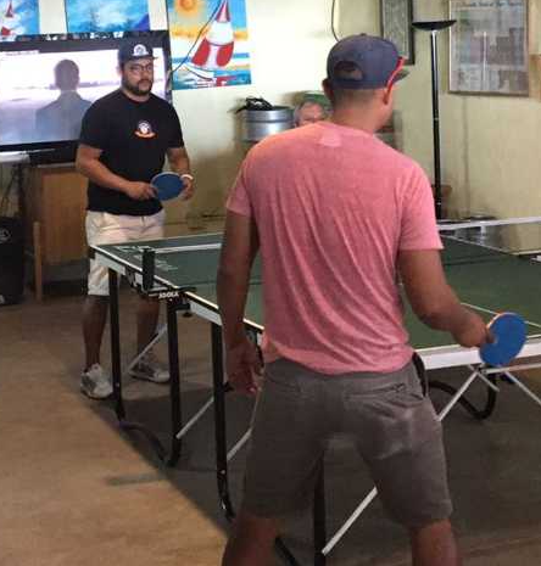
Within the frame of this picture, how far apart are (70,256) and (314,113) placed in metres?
3.18

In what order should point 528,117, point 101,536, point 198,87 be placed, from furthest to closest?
point 198,87, point 528,117, point 101,536

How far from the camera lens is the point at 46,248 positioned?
8.17m

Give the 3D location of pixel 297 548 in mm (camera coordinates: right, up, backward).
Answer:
(88, -846, -4085)

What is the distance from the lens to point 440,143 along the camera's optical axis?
8.43 m

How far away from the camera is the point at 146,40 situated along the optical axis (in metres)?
8.74

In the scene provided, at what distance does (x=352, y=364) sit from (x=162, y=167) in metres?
3.37

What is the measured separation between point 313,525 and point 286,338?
4.12 ft

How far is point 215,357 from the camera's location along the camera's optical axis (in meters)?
4.33

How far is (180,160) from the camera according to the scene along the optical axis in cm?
597

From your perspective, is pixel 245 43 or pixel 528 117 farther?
pixel 245 43

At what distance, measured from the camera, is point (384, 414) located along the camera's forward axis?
2795 mm

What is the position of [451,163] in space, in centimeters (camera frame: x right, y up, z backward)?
(119, 79, -832)

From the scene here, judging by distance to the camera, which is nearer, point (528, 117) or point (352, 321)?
point (352, 321)

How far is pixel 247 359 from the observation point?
125 inches

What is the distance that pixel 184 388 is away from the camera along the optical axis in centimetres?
600

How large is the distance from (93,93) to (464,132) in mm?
2489

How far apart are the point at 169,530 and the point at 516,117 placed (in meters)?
4.17

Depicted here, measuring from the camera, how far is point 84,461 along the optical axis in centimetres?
501

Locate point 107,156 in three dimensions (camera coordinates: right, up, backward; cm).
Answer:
(-74, 58, -581)

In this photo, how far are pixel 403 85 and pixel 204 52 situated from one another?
4.79 feet

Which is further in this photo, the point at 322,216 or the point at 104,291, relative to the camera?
the point at 104,291

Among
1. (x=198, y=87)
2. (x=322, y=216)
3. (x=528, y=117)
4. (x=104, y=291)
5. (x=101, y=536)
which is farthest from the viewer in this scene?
(x=198, y=87)
